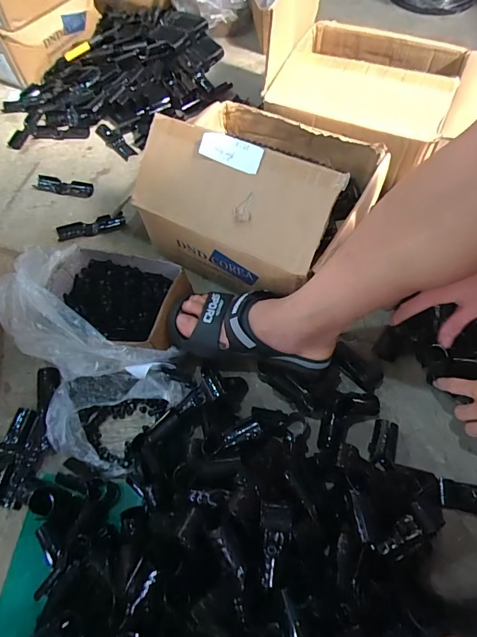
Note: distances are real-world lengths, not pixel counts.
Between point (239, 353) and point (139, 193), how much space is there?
0.930 ft

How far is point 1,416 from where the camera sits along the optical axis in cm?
60.4

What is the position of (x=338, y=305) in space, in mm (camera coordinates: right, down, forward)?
(117, -15, 455)

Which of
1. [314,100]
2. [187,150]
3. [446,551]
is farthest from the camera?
[314,100]

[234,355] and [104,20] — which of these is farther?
[104,20]

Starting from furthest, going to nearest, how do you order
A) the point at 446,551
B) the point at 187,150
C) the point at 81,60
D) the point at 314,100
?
the point at 81,60, the point at 314,100, the point at 187,150, the point at 446,551

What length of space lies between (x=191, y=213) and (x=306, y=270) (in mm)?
192

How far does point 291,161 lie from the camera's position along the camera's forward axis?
51.8 centimetres

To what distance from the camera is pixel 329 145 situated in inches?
26.37

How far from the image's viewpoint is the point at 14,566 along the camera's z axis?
517 mm

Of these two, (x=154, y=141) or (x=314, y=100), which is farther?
(x=314, y=100)

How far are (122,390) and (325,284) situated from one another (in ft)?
1.119

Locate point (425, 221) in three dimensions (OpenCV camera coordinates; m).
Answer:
(0.166, -0.086, 0.344)

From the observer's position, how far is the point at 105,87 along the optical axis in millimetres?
886

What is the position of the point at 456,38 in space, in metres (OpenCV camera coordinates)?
(0.583, -0.746, 1.046)

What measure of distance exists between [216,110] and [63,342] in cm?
48.7

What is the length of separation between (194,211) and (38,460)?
42.8 centimetres

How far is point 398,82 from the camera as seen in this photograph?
69.0cm

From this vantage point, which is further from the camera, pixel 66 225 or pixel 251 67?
pixel 251 67

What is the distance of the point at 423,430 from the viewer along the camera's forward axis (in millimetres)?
556

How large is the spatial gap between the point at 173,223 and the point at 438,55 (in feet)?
2.058

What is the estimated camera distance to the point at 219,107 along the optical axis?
70.8cm

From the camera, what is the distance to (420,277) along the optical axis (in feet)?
1.235
